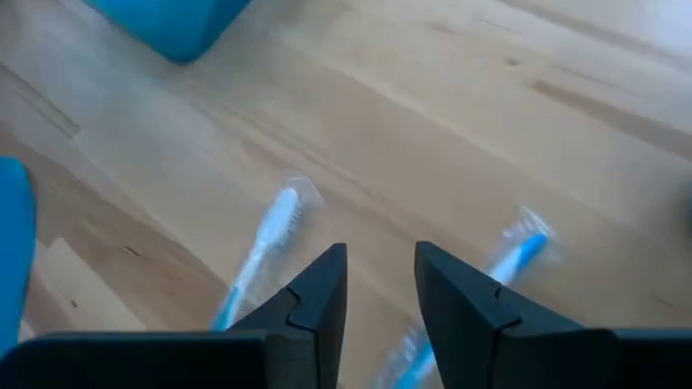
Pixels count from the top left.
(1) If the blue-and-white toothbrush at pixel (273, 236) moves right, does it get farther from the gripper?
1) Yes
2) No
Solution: 2
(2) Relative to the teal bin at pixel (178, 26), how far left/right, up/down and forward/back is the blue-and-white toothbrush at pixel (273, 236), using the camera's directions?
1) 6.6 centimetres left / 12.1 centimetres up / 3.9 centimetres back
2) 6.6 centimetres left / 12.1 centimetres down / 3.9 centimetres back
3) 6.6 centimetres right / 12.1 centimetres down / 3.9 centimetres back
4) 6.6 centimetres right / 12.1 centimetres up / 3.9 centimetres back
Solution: 3
